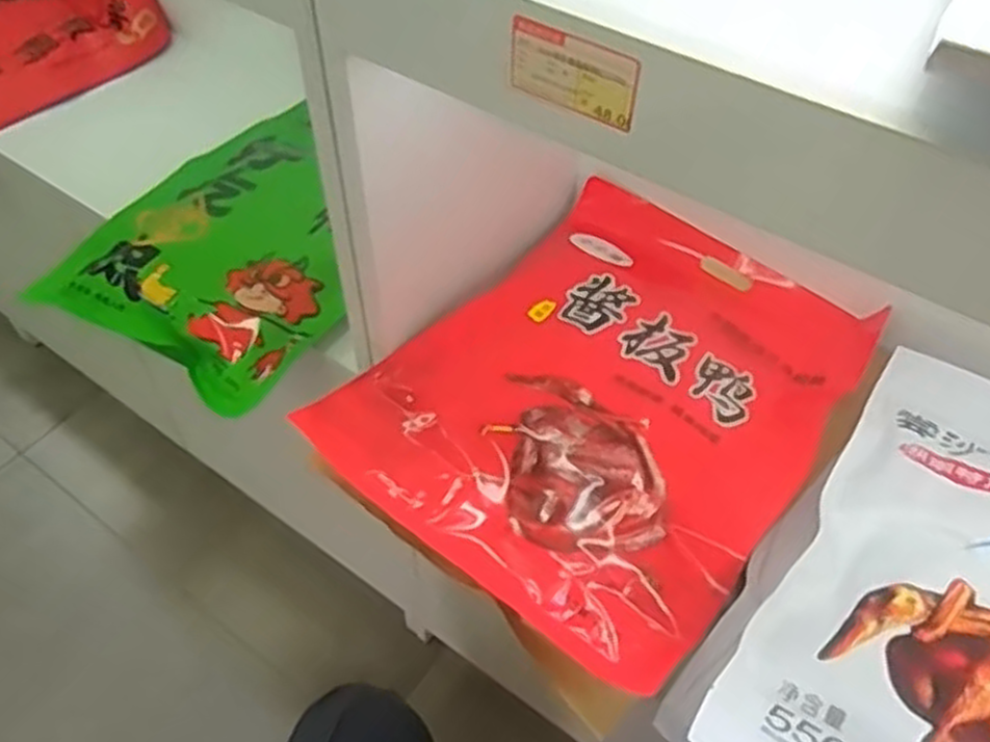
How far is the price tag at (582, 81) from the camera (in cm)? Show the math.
Edges: (511, 49), (636, 98)
Actual size ≈ 6.5 cm
Size in pixels = √((636 - 511)² + (98 - 49)²) = 134 px
Focal length ≈ 810 px
Depth = focal length · actual size / size in pixels = 810 · 6.5 / 134 = 39.3 cm
